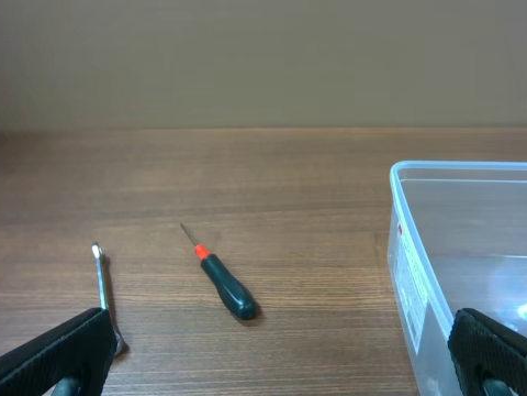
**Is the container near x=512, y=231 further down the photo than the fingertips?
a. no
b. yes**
a

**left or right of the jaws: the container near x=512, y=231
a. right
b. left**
a

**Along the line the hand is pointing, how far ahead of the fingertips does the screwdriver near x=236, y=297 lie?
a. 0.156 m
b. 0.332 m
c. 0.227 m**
a

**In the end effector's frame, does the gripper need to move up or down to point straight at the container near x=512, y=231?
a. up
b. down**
b

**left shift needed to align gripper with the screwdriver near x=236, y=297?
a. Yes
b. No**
a

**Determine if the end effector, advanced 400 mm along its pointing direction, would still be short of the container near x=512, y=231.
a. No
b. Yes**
a

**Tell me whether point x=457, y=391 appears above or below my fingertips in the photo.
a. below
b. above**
a

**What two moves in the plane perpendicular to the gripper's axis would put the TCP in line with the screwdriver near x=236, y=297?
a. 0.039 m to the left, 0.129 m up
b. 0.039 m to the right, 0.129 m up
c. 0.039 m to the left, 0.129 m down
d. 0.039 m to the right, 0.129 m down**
c

